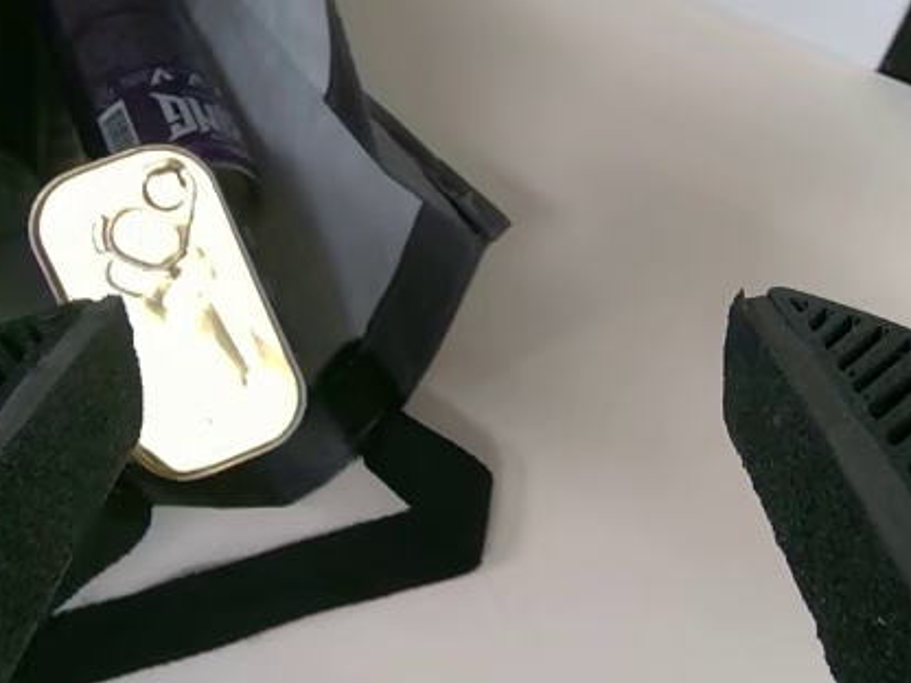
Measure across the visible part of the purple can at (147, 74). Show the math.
Actual size: about 5.5 cm
Edges: (71, 108), (204, 50)
Size in pixels = sqrt((204 - 71)^2 + (108 - 50)^2) = 145 px
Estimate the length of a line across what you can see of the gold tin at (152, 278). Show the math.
Actual size: about 10.0 cm
Edges: (100, 161), (234, 463)
Size in pixels = sqrt((234 - 100)^2 + (463 - 161)^2) = 330 px
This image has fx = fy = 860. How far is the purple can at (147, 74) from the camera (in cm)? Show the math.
Distance from the camera = focal length * actual size / size in pixels = 860 * 5.5 / 145 = 32.6 cm
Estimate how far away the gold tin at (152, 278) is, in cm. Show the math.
Distance from the camera = focal length * actual size / size in pixels = 860 * 10.0 / 330 = 26.1 cm
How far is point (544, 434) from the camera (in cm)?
30.3
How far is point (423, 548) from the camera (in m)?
0.285
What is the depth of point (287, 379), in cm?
26.9
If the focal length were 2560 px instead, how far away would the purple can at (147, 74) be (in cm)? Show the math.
Distance from the camera = focal length * actual size / size in pixels = 2560 * 5.5 / 145 = 97.1 cm
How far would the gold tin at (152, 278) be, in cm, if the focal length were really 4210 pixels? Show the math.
Distance from the camera = focal length * actual size / size in pixels = 4210 * 10.0 / 330 = 127.6 cm
